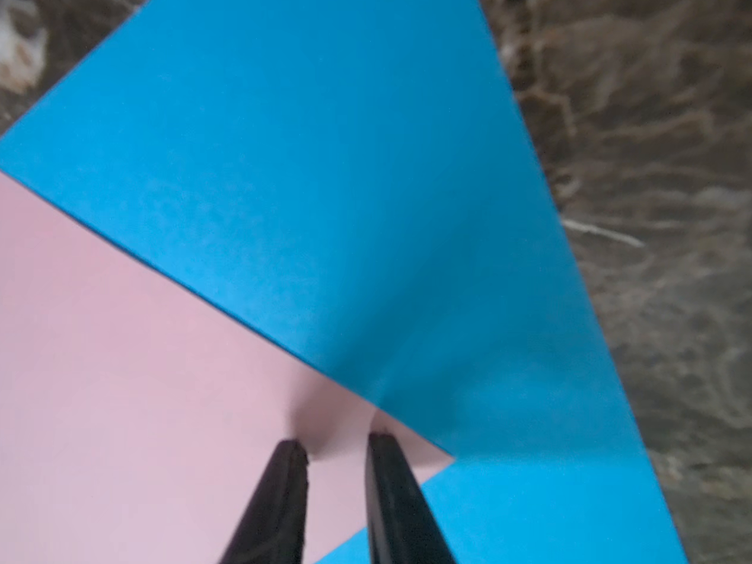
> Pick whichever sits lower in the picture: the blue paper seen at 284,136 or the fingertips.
the fingertips
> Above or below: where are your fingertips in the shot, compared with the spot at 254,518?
above
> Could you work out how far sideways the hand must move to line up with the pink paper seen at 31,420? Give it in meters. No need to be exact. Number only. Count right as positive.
-0.08
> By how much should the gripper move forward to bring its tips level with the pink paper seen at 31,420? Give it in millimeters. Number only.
10
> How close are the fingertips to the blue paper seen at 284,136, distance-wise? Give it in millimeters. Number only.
72
